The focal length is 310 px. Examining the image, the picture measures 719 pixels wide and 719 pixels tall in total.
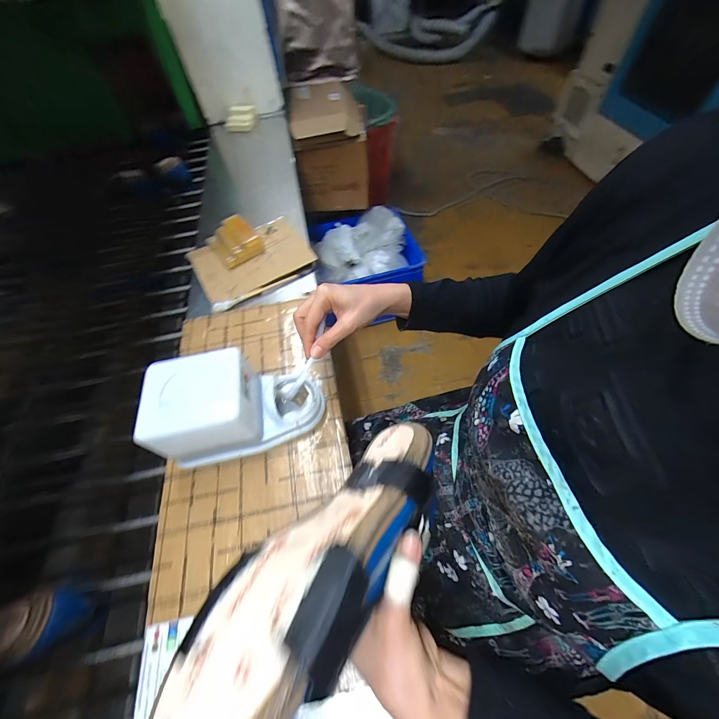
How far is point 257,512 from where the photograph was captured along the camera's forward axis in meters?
0.368

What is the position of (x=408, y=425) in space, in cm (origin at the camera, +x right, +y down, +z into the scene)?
(4.6, 6.2, 29.3)

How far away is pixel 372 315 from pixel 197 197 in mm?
780

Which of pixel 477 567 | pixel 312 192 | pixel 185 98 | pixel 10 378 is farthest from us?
pixel 312 192

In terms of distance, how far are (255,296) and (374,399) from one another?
84.5 cm

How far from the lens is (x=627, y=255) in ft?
0.611

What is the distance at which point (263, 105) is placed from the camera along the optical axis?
3.353 feet

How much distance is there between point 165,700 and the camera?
0.158 m

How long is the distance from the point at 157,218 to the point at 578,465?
1.016 meters

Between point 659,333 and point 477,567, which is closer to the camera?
point 659,333

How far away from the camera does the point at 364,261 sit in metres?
1.333

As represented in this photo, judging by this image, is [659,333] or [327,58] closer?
[659,333]

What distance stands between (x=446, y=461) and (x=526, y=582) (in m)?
0.181

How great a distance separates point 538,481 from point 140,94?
1334mm

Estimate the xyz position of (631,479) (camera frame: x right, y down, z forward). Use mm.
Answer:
(128, 57, 148)

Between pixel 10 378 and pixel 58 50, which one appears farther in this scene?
pixel 58 50

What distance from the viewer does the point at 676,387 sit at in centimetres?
13.7

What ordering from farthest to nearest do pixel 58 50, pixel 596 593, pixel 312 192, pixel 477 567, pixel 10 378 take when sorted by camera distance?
pixel 312 192 > pixel 58 50 > pixel 10 378 > pixel 477 567 > pixel 596 593

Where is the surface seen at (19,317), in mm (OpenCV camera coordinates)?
(-714, -88, 660)

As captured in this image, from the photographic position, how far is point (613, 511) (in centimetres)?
15.7

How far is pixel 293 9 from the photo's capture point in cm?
156.4

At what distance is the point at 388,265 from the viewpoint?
1.321 m

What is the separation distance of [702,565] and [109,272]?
987 millimetres
